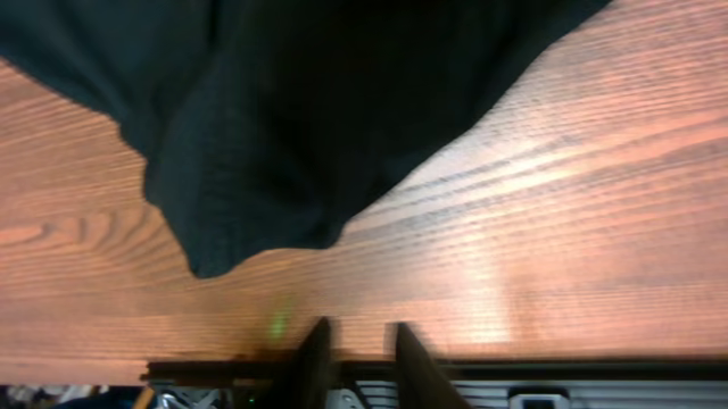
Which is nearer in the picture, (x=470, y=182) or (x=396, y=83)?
(x=396, y=83)

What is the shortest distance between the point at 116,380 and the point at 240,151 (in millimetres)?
455

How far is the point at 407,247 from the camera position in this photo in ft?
0.780

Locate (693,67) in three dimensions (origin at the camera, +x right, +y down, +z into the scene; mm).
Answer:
(133, -56, 148)

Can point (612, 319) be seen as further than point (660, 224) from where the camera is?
Yes

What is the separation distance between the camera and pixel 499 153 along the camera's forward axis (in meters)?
0.186

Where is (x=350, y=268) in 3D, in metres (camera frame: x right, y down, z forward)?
(-0.010, 0.045, 0.260)

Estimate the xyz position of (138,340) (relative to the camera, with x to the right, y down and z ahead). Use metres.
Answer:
(-0.239, 0.142, 0.385)

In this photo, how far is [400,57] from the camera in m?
0.161

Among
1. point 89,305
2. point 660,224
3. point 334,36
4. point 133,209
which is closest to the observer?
point 334,36

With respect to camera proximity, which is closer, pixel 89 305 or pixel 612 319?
pixel 612 319

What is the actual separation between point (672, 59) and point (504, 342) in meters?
0.219

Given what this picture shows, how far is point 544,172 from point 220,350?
1.125ft

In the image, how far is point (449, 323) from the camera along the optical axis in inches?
11.17

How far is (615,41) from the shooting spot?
0.146m

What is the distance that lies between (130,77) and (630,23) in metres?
0.223

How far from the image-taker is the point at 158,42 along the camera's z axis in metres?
0.168

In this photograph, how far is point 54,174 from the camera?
0.794 ft

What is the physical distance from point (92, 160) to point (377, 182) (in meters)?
0.180

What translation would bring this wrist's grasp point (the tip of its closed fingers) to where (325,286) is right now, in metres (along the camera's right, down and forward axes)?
(-0.029, 0.028, 0.182)

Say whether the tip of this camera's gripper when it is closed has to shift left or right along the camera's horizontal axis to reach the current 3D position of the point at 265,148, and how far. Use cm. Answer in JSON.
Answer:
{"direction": "left", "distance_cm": 5.0}

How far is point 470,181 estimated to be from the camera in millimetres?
199

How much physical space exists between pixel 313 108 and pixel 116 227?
19.2 cm

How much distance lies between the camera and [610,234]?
0.683ft

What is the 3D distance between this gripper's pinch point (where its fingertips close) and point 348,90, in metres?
0.117

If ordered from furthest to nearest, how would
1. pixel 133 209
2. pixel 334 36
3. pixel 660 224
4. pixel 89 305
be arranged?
pixel 89 305
pixel 133 209
pixel 660 224
pixel 334 36

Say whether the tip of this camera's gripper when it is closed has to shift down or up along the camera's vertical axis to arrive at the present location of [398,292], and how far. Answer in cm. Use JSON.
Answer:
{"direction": "down", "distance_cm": 3.0}
